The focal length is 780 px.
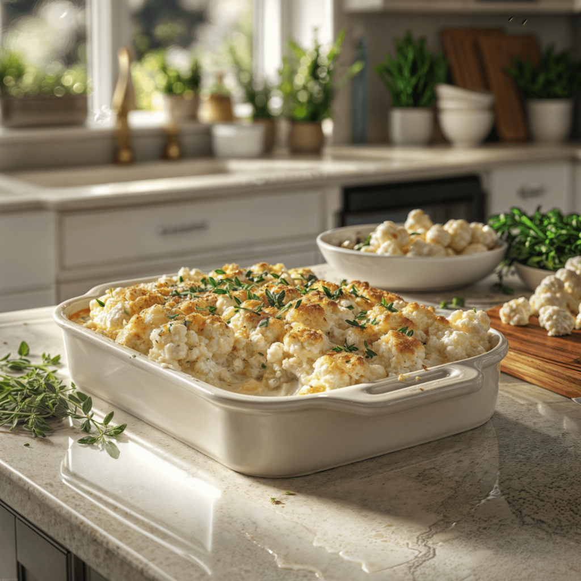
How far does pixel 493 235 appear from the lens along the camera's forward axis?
1.30 metres

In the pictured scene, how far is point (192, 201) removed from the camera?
2449 mm

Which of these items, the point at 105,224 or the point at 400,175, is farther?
the point at 400,175

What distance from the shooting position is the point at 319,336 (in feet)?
2.48

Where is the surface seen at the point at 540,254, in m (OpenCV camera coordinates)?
(0.42, -0.06, 1.32)

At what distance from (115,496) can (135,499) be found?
19mm

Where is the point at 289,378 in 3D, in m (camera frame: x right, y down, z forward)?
(0.00, 0.09, 0.76)

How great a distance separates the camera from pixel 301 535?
2.05 feet

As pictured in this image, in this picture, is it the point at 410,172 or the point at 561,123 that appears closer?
the point at 410,172

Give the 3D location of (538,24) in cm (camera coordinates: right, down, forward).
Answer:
(123, -132, 390)

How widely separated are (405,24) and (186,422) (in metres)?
3.20

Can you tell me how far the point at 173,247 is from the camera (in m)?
2.43

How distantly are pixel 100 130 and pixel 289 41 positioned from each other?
34.5 inches

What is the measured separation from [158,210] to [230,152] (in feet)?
2.92

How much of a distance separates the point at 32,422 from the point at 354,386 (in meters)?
0.35

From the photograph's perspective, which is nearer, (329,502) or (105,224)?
(329,502)

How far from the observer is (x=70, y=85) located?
2996 mm

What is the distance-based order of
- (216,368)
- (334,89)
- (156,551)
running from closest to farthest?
(156,551), (216,368), (334,89)

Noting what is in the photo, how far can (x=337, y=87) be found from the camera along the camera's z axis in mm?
3398

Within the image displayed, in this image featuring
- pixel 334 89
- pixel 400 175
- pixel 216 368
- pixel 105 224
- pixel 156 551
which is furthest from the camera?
pixel 334 89

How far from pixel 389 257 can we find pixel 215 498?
2.08 ft

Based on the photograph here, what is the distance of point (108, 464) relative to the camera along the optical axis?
0.73 metres

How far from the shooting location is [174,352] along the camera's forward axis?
741mm
